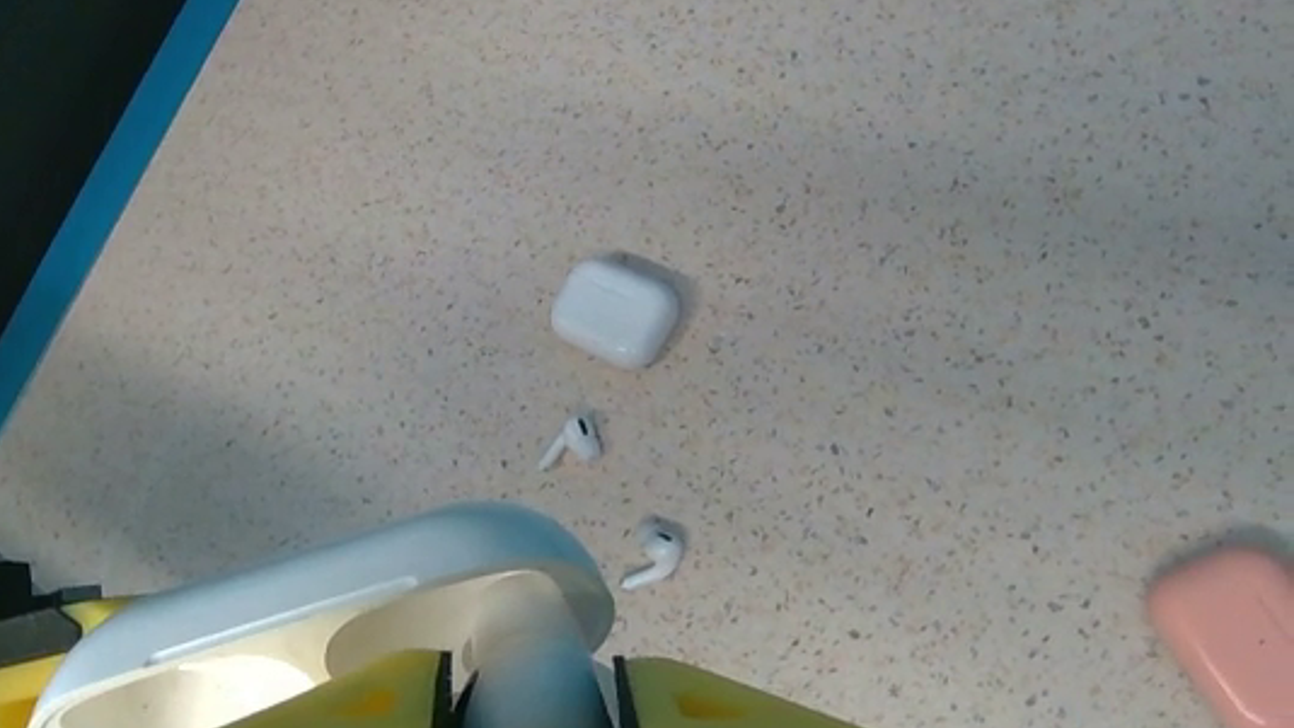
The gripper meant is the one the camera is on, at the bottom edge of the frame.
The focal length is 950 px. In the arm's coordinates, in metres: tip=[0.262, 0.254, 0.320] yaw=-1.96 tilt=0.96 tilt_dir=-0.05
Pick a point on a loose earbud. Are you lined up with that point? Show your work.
Loose earbud: at (574, 438)
Spot straight below the gripper: (537, 704)
Error right in the image ≈ -0.121 m (measured in the arm's xy plane; from this camera angle, the point appears right of the landing spot)
Error up in the image ≈ 0.136 m
Image right, in the arm's axes = (cos(yaw), sin(yaw)) = (cos(-1.96), sin(-1.96)) = (-0.379, -0.925)
Image up, in the arm's axes = (-sin(yaw), cos(yaw)) = (0.925, -0.379)
Move = error right × image right + error up × image up = -0.121 × (-0.379, -0.925) + 0.136 × (0.925, -0.379) = (0.172, 0.060) m
New position = tip + move = (0.262, 0.254) + (0.172, 0.060) = (0.434, 0.314) m
Length of the move = √(0.172² + 0.060²) = 0.182 m
Lined up (within 0.02 m)? 0.182 ≥ 0.02, so no
